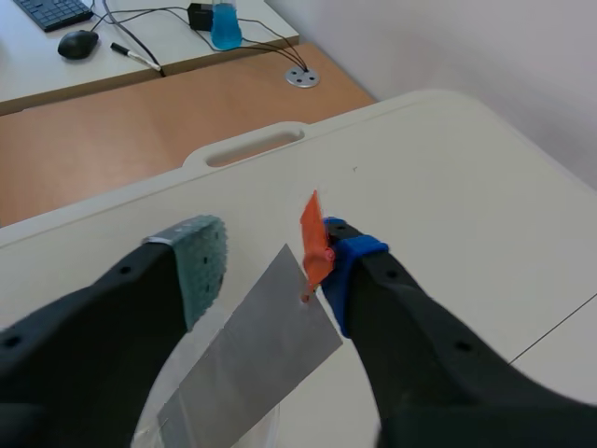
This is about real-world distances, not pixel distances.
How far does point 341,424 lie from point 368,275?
0.186 metres

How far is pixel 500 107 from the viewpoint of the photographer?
1.820ft

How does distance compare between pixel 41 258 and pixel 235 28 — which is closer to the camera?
pixel 41 258

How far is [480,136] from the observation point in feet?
1.291

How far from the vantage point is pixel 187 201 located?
30.5 cm

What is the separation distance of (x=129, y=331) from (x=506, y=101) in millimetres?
612

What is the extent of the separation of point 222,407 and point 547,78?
552 mm

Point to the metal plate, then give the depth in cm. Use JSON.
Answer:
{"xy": [249, 360], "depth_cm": 15.8}

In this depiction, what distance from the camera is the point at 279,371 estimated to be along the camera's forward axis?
0.147m

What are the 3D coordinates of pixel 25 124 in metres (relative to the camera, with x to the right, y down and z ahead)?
(-0.497, -0.173, 0.642)

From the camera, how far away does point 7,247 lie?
0.267 metres

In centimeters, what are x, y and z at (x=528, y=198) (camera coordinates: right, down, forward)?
(21.6, -2.3, 34.9)

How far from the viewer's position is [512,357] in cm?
26.0

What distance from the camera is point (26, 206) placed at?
553 millimetres

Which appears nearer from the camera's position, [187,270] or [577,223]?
[187,270]

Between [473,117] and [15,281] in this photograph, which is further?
[473,117]

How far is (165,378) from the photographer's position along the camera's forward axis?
23.3 centimetres

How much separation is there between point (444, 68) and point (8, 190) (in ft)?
2.399
